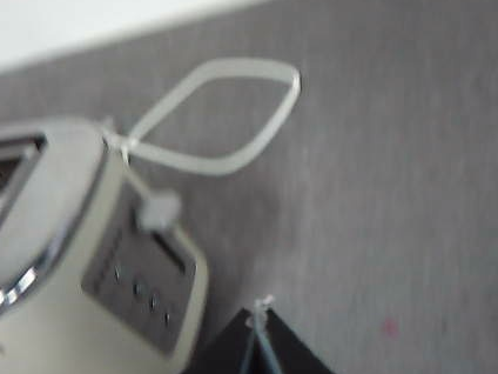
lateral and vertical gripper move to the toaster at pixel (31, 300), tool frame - 0.12 m left / 0.07 m down
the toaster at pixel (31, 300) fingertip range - 0.19 m
